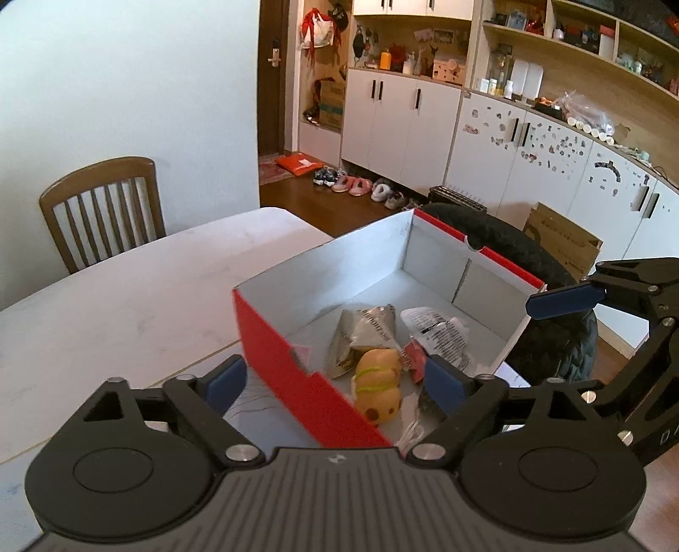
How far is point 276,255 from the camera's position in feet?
1.603

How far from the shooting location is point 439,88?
1.608 meters

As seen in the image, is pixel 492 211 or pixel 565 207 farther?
pixel 492 211

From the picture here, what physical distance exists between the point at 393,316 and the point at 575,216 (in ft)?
5.098

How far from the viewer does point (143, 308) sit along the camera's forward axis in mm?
377

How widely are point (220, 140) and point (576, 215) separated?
67.37 inches

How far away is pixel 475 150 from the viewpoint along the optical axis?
1615 millimetres

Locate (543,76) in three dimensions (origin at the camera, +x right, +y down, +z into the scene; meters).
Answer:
(1.213, -1.193, 1.278)

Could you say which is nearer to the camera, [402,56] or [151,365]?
[151,365]

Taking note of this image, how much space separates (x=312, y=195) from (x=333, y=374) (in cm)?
211.1

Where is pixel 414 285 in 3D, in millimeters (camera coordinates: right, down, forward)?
(114, 7, 456)

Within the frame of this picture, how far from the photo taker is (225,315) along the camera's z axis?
0.385 m

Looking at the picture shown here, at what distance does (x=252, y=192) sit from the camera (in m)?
1.268

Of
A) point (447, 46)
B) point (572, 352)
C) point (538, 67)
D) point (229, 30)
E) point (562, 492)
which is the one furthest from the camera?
point (447, 46)

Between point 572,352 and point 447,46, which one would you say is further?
point 447,46

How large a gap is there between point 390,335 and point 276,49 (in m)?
2.920

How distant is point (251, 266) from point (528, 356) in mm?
472

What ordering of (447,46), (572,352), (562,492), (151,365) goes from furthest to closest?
(447,46) > (572,352) > (151,365) > (562,492)

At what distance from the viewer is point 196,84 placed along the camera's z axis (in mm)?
848

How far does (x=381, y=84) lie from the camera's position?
1.896 meters

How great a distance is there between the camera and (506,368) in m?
0.348

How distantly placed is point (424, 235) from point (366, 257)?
9.2cm

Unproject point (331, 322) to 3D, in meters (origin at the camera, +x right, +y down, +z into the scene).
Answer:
(-0.007, 0.052, 0.389)
